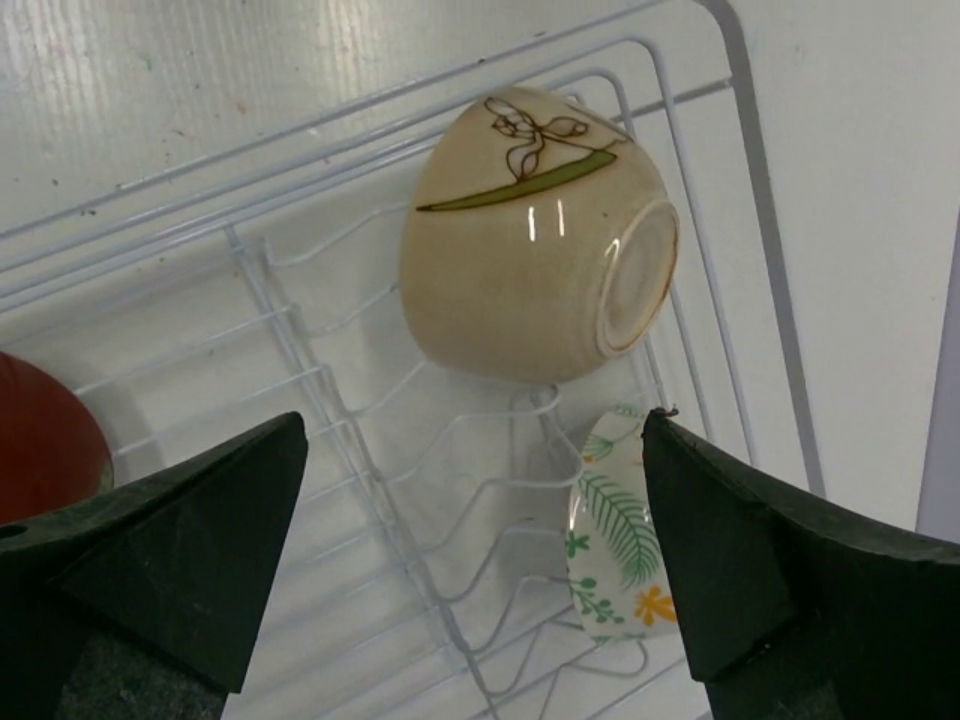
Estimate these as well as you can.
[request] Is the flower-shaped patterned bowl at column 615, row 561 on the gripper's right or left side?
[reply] right
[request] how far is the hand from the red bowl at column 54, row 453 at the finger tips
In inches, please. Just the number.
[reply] 6.7
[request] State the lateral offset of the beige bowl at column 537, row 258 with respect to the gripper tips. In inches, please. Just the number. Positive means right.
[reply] 0.8
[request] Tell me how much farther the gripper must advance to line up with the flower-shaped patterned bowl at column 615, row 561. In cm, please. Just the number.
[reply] 1.0
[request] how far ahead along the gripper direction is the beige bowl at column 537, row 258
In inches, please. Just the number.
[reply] 2.4
